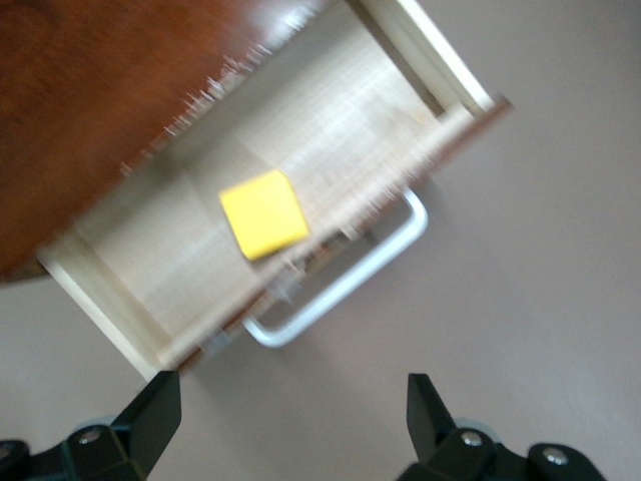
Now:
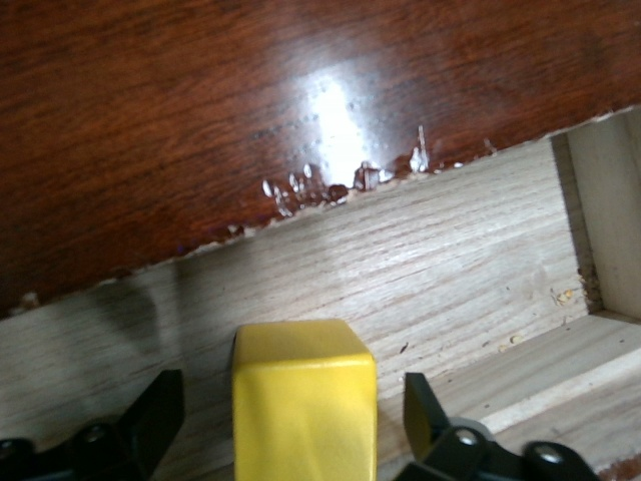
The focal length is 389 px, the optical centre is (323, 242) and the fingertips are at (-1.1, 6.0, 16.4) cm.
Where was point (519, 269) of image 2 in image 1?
[381, 113]
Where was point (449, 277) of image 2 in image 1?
[338, 133]
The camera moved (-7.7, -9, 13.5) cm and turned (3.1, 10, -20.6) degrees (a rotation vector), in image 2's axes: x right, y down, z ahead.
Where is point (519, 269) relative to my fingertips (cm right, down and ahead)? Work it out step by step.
In image 1: (381, 113)
Lens distortion: small
Corrected for the turn = (381, 113) rotated by (-3.1, -10, 20.6) degrees = (350, 154)
Shift in x = 350 − 519 = -169 px
Pixels from centre = 350 − 323 = 27 px
Depth = (focal length × move right − pixels from centre × move ahead) ÷ shift = (389 × (-7.7) − 27 × 13.5) ÷ (-169) = (-2995.3 − 364.5) ÷ (-169) = -3359.8 ÷ (-169) = 19.9 cm
Right of the camera = (x − centre x) × depth ÷ focal length = (519 − 323) × 19.9 ÷ 389 = 10.0 cm
Down from the camera = (y − centre y) × depth ÷ focal length = (269 − 242) × 19.9 ÷ 389 = 1.4 cm
Offset = (right, down, depth) − fingertips = (10.0, 1.4, 19.9) − (-1.1, 6.0, 16.4) = (11.1, -4.6, 3.5) cm
Would closing now pinch that exact spot? no
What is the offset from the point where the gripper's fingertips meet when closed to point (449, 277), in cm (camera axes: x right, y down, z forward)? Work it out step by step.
In image 1: (338, 133)
Lens distortion: small
Corrected for the turn = (338, 133) rotated by (-3.1, -10, 20.6) degrees = (305, 155)
Shift in x = 305 − 449 = -144 px
Pixels from centre = 305 − 323 = -18 px
Depth = (focal length × move right − pixels from centre × move ahead) ÷ shift = (389 × (-7.7) − (-18) × 13.5) ÷ (-144) = (-2995.3 − (-243)) ÷ (-144) = -2752.3 ÷ (-144) = 19.1 cm
Right of the camera = (x − centre x) × depth ÷ focal length = (449 − 323) × 19.1 ÷ 389 = 6.2 cm
Down from the camera = (y − centre y) × depth ÷ focal length = (277 − 242) × 19.1 ÷ 389 = 1.7 cm
Offset = (right, down, depth) − fingertips = (6.2, 1.7, 19.1) − (-1.1, 6.0, 16.4) = (7.3, -4.3, 2.7) cm
Would closing now pinch that exact spot? no
